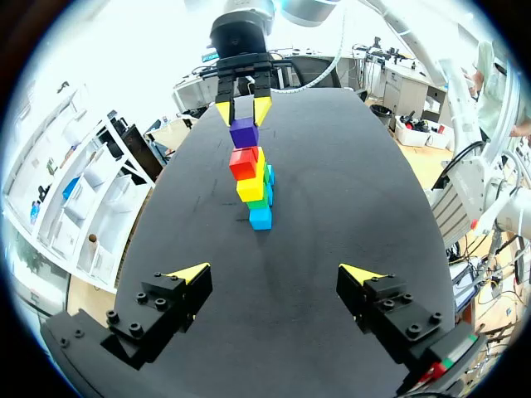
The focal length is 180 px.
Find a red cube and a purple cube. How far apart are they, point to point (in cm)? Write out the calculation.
Red cube: at (244, 157), depth: about 22.3 cm
Purple cube: at (244, 132), depth: about 20.0 cm
Gap in the image plane: about 2.8 cm
Depth gap = 22.3 - 20.0 = 2.3 cm
Distance = sqrt(gap in the image plane^2 + depth gap^2) = sqrt(2.8^2 + 2.3^2) = 3.6 cm
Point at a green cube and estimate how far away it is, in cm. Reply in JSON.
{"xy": [262, 203], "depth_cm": 26.4}
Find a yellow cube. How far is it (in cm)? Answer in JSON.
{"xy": [250, 188], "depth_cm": 23.2}
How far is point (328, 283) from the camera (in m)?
0.221
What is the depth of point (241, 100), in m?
0.686
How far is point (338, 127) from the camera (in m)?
0.441
